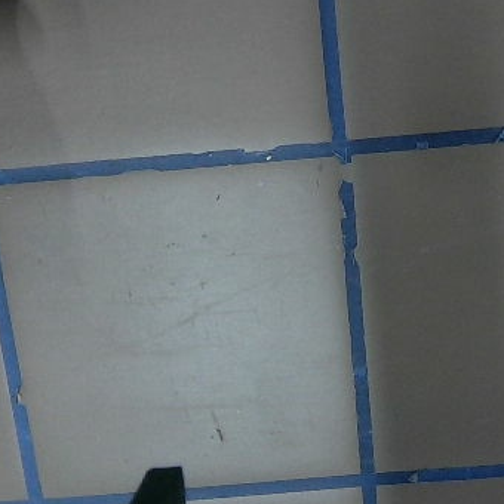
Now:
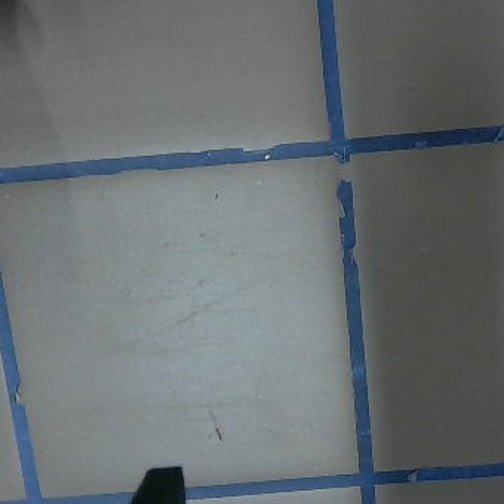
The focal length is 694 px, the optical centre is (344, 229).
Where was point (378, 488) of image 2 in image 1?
[380, 489]
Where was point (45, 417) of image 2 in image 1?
[46, 418]
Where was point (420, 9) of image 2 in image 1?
[421, 10]
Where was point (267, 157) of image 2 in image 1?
[268, 158]
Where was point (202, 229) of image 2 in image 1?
[203, 230]
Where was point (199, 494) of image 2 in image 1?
[200, 495]
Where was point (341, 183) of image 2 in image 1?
[343, 184]
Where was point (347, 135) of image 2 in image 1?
[348, 136]
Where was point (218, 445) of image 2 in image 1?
[220, 446]
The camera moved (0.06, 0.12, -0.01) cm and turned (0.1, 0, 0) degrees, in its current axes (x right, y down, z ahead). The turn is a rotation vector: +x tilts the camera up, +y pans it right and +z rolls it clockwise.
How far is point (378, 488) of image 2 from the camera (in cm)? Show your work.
Match in image 1: (380, 489)
Lens distortion: small
Corrected for the turn = (380, 489) rotated by (-0.1, 0, 0) degrees = (380, 490)
Shift in x = 380 - 378 = 2 px, too small to triangulate
Depth by eye ≈ 51.1 cm
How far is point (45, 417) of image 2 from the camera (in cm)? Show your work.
Match in image 1: (46, 418)
Lens distortion: small
Corrected for the turn = (46, 418) rotated by (-0.1, 0, 0) degrees = (46, 419)
Shift in y = 419 - 417 = 2 px, too small to triangulate
Depth by eye ≈ 49.4 cm
